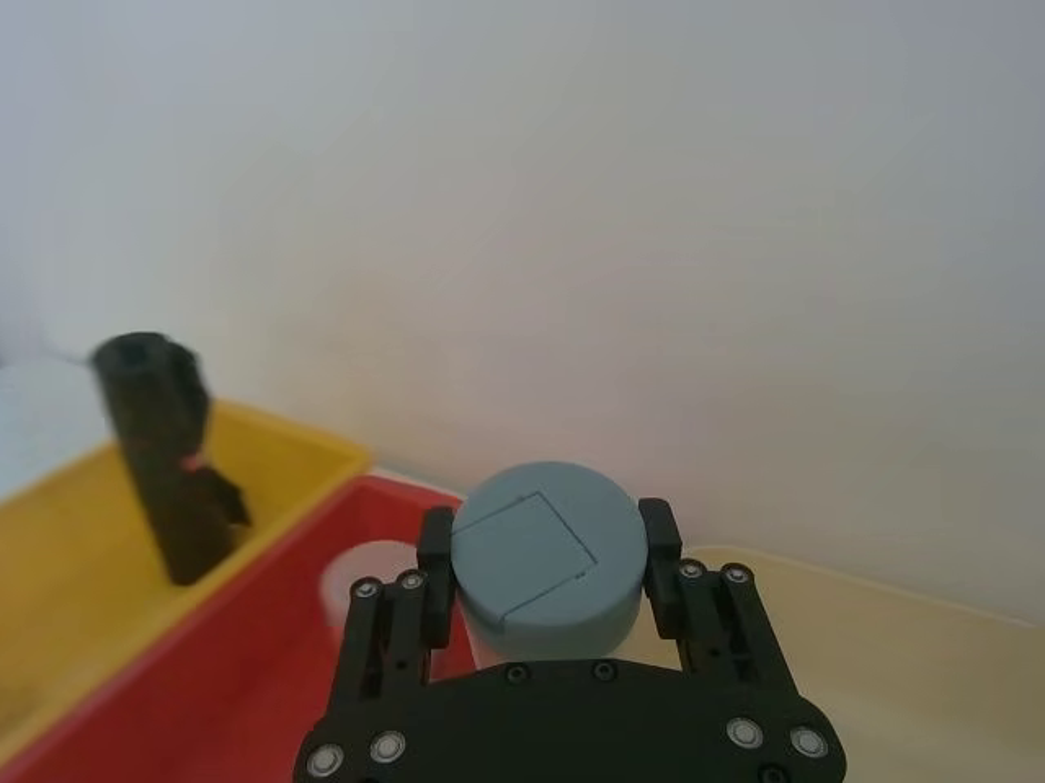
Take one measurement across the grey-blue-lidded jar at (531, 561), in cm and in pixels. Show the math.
Actual size ≈ 4.6 cm
Edge pixels: (453, 561), (645, 561)
Apparent size = 645 - 453 = 192 px
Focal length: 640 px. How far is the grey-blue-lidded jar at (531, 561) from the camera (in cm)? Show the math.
Distance from the camera = focal length * actual size / apparent size = 640 * 4.6 / 192 = 15.3 cm
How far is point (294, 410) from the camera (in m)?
0.55
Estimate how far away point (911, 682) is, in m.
0.31
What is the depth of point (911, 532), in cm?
34.9
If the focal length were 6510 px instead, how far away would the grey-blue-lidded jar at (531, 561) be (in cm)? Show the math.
Distance from the camera = focal length * actual size / apparent size = 6510 * 4.6 / 192 = 156.0 cm
